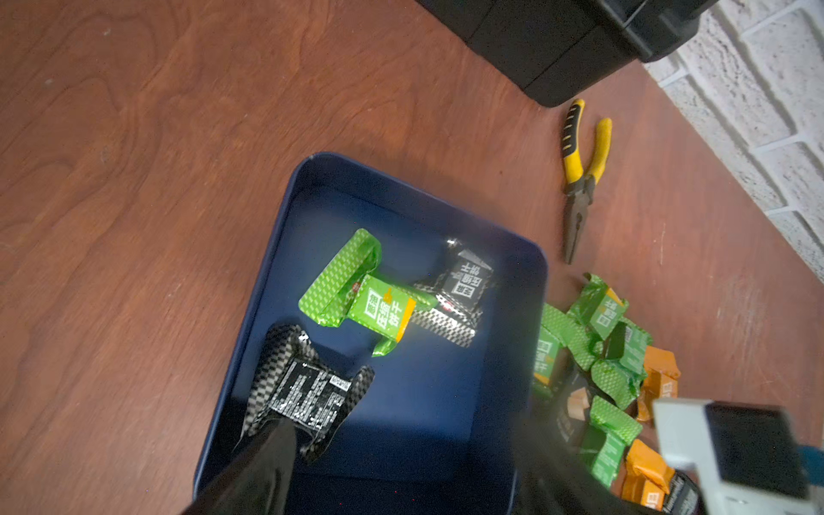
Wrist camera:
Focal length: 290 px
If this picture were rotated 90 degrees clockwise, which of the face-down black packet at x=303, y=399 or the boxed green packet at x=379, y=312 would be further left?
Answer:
The face-down black packet
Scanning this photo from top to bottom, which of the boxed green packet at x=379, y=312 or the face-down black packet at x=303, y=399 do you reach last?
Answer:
The face-down black packet
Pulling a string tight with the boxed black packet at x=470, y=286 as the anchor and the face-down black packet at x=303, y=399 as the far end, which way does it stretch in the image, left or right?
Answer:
Left
